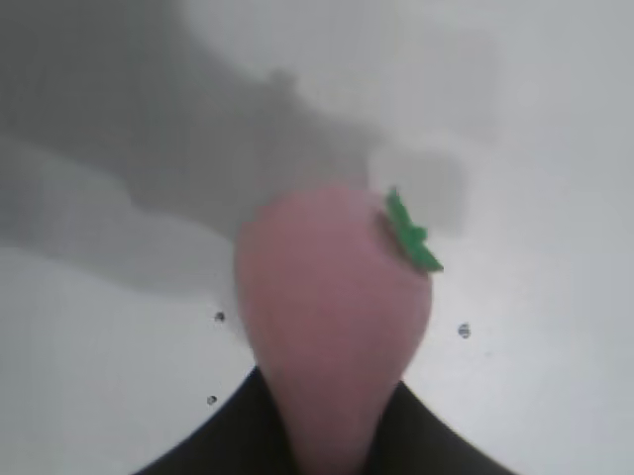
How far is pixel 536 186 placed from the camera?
0.559ft

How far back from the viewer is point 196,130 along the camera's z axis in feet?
0.539

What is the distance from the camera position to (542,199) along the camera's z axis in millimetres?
172

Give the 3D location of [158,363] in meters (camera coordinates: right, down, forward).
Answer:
(-0.057, 0.048, 0.179)

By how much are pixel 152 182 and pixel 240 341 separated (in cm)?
6.2

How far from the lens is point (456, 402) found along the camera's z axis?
0.185 m

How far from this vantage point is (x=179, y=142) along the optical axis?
0.165 m

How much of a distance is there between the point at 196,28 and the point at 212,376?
0.116m

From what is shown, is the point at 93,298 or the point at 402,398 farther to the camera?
the point at 93,298

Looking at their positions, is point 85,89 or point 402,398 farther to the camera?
point 85,89

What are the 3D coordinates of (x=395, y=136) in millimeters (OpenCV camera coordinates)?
(25, -30, 166)

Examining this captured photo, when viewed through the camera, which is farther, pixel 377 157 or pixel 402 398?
pixel 377 157

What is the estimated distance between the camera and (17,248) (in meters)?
0.170

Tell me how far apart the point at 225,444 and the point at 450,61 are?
13.4 cm

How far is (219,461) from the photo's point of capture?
65 millimetres

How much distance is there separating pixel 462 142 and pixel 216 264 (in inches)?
3.60

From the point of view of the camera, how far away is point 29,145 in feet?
0.533

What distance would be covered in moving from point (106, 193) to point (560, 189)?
15.0cm

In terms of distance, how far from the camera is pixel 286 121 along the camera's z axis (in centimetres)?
16.4

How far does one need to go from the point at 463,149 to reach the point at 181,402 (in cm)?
13.1

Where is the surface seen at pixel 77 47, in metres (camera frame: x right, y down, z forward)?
(-0.073, -0.054, 0.154)
